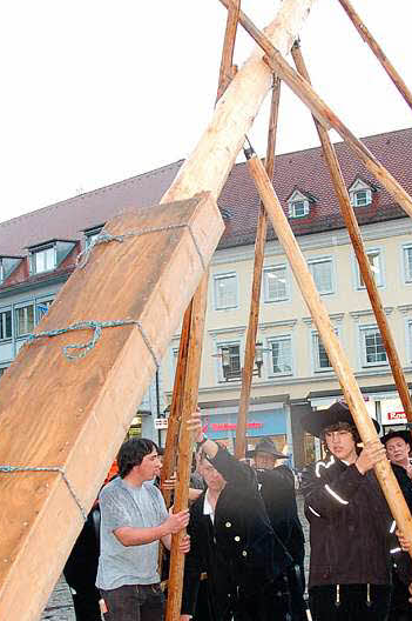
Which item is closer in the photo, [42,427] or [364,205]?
[42,427]

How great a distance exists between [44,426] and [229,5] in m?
3.59

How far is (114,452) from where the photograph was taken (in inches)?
123

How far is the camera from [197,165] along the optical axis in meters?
4.49

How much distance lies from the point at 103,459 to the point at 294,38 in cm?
368

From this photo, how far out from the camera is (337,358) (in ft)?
16.9

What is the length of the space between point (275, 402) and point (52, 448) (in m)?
37.9

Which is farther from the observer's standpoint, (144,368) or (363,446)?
(363,446)

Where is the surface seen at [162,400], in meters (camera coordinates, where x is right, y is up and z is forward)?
(-1.96, -4.07, 43.30)

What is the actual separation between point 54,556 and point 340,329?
3762cm

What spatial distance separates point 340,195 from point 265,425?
34722 millimetres

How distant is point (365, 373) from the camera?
3924cm

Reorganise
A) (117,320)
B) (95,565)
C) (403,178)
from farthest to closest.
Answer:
(403,178) > (95,565) > (117,320)

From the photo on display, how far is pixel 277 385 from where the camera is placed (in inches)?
1606

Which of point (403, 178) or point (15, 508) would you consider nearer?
point (15, 508)

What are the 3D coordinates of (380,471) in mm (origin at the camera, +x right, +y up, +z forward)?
(901, -825, 4857)

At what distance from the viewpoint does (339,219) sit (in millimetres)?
39167

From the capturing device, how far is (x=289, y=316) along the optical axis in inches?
1612

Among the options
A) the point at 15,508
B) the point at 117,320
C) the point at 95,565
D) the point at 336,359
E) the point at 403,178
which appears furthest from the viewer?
the point at 403,178

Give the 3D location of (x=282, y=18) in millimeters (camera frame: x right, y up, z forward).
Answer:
(465, 1753, 5920)

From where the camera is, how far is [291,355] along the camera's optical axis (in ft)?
133

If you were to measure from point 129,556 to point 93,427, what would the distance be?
112 inches

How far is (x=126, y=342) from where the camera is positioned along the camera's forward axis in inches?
130
